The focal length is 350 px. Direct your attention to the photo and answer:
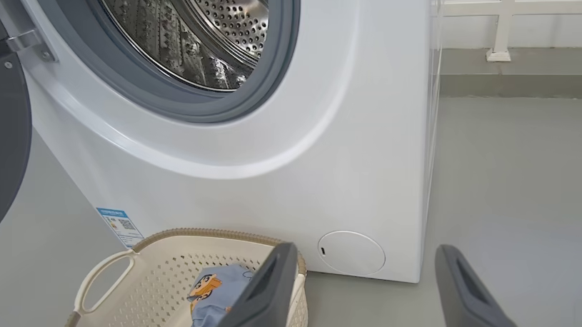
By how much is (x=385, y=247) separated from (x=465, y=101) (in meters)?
0.740

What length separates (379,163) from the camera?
0.404 meters

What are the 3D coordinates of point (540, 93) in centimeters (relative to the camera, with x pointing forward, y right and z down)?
(95.6, 73.0, -21.3)

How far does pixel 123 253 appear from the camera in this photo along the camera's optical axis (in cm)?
53.9

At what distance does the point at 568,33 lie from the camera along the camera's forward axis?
103.0 centimetres

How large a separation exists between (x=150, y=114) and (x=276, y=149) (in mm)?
178

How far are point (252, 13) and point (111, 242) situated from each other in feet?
1.776

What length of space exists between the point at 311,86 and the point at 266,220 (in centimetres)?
22.5

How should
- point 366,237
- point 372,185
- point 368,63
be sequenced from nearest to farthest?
1. point 368,63
2. point 372,185
3. point 366,237

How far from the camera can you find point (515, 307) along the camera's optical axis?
1.503ft

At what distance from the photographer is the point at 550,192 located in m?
0.635

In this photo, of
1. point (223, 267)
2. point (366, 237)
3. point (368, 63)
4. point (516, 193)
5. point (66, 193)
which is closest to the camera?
point (368, 63)

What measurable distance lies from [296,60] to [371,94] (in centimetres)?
8.9

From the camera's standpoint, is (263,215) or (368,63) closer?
(368,63)

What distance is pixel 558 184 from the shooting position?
64.7 cm

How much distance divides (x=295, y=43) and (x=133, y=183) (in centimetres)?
35.7

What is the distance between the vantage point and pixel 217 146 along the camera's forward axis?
0.506 m

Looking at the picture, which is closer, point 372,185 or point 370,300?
point 372,185

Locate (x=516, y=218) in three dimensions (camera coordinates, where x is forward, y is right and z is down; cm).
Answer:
(60.0, 42.0, 10.0)

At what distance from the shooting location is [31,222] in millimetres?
929

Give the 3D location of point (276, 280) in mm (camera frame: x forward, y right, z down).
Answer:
(81, -3, 27)

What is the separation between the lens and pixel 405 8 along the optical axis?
30.3 centimetres
